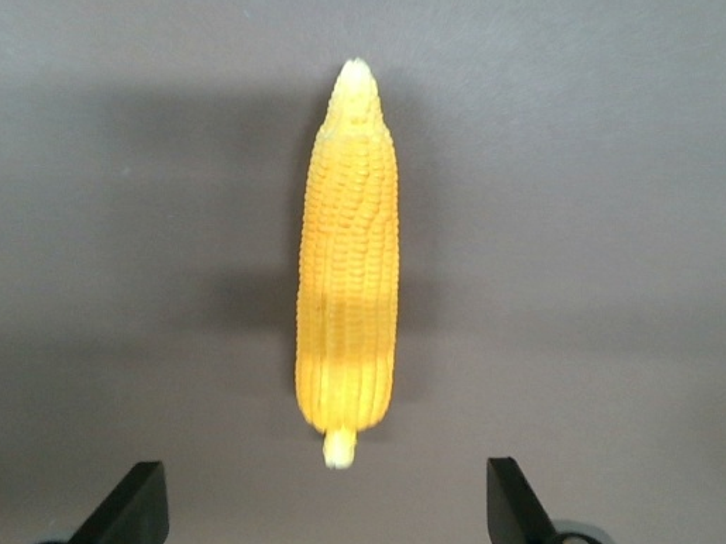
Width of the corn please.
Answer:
1.8 in
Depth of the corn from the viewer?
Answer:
9.6 in
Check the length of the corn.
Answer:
8.1 in
